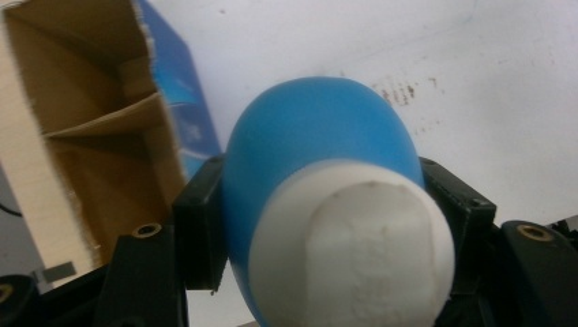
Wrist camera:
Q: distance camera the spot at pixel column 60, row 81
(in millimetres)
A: Close to 266 millimetres.
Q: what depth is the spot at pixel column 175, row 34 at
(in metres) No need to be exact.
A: About 0.33 metres from the camera.
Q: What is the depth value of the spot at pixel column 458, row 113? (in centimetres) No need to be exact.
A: 40 centimetres, roughly.
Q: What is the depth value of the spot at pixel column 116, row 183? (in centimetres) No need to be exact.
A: Close to 30 centimetres.
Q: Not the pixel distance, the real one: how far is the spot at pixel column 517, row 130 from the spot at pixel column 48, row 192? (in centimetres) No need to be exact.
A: Straight line: 66 centimetres.
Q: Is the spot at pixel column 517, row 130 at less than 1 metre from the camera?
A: Yes
